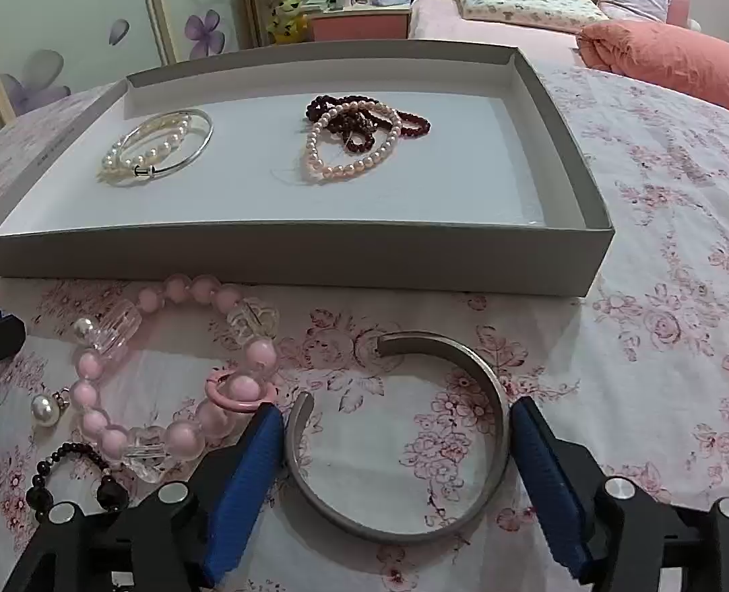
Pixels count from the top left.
Operator: Looking at this photo, is the open silver cuff seen at (398, 438) or the spot at pixel (490, 90) farther from where the picture was taken?
Robot: spot at pixel (490, 90)
Operator: distance camera the spot at pixel (325, 333)
Measure in centimeters.
Robot: 14.5
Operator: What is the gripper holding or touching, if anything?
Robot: The gripper's blue-padded fingers are on either side of an open grey metal cuff and appear to be gripping it.
Operator: At what distance from the camera does the spot at pixel (508, 229) appear (centimeters)?
Robot: 12.1
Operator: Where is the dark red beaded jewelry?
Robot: It is in the shallow grey box with the white inside, next to a string of pale pink pearls.
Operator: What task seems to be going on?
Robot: Sorting jewelry into a box.
Operator: Need the closer of the spot at pixel (485, 159) and the spot at pixel (596, 508) to the camera.
Robot: spot at pixel (596, 508)
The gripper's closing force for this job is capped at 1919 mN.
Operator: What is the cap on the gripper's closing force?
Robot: The closing force is capped at 1919 mN.
